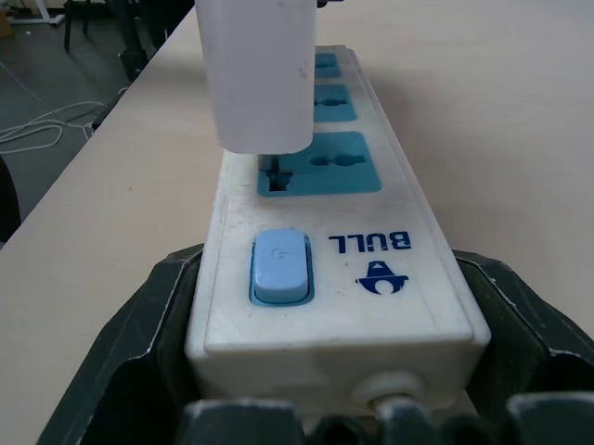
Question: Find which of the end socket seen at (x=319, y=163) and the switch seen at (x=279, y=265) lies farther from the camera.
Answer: end socket

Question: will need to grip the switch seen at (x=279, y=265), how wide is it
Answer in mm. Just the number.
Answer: 11

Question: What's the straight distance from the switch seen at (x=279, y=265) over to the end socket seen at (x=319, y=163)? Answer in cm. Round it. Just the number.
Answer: 5

